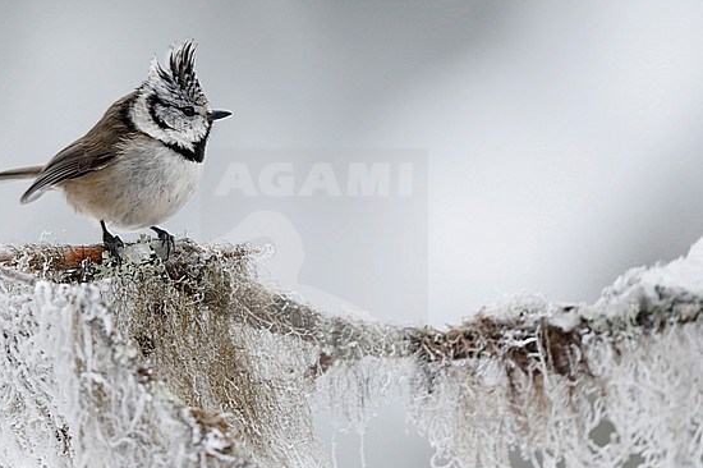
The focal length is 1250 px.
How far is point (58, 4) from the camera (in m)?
0.680
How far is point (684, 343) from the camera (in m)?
0.376
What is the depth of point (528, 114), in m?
0.645
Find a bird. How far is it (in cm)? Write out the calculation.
Pixel: (134, 155)
Opposite edges: (76, 209), (203, 93)
Span in pixels = √((203 − 76)² + (209 − 93)²) = 172 px
True span ≈ 7.0 cm
Depth = focal length × true span ÷ span in pixels = 1250 × 7.0 ÷ 172 = 50.9 cm
